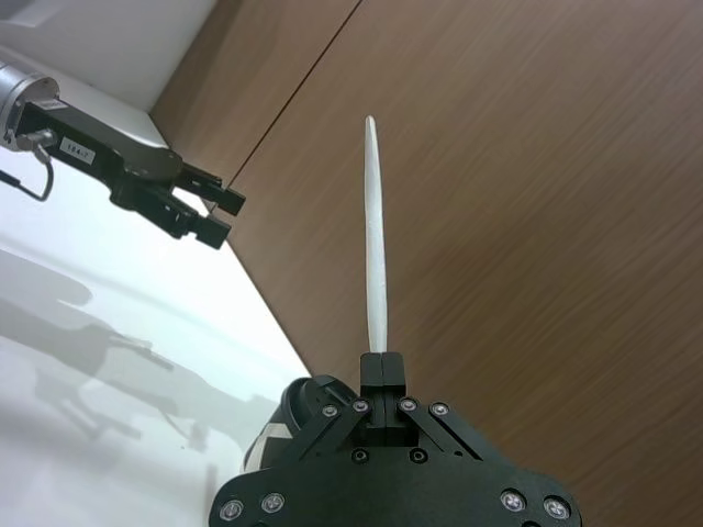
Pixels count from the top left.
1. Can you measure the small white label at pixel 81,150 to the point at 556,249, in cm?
42.5
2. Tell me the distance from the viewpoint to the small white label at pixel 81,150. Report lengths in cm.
28.3
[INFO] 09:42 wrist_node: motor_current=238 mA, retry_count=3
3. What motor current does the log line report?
238 mA
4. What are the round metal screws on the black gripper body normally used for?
They are used to fasten parts together.
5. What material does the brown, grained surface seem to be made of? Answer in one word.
Wood
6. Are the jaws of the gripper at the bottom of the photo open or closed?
They are closed, pinching a thin white object.
